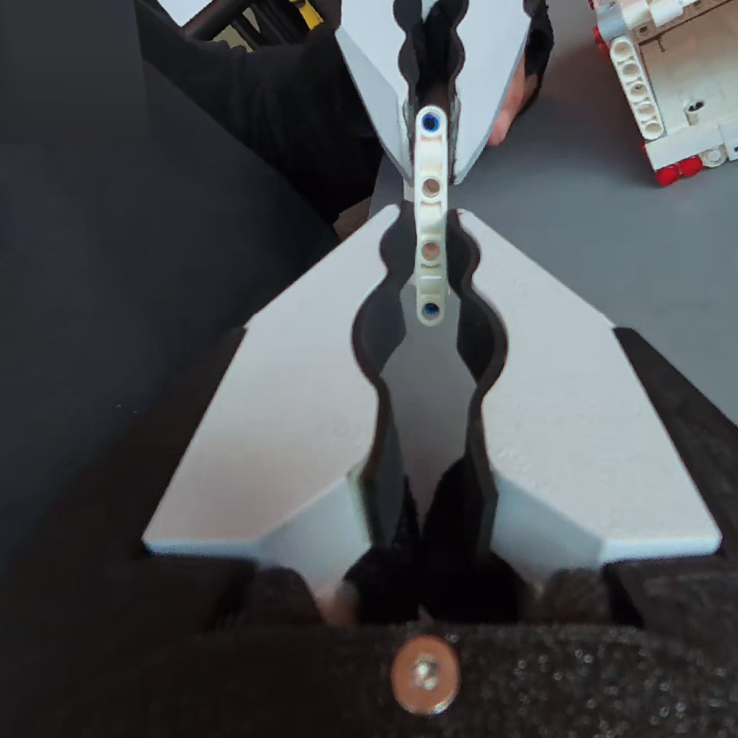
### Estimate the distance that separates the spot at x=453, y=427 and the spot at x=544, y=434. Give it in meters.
About 0.13 meters

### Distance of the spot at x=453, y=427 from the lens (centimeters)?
About 20 centimeters

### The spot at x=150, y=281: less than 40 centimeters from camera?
Yes

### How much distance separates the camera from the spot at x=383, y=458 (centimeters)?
About 8 centimeters

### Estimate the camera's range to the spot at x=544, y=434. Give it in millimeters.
About 77 millimeters

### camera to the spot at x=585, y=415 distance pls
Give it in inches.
About 3 inches

